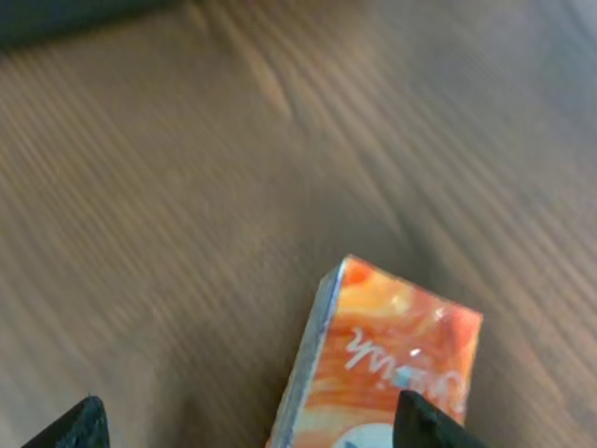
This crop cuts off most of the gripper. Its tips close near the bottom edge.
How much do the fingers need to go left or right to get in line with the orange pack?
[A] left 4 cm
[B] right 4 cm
B

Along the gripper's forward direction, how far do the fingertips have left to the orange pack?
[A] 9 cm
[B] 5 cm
B

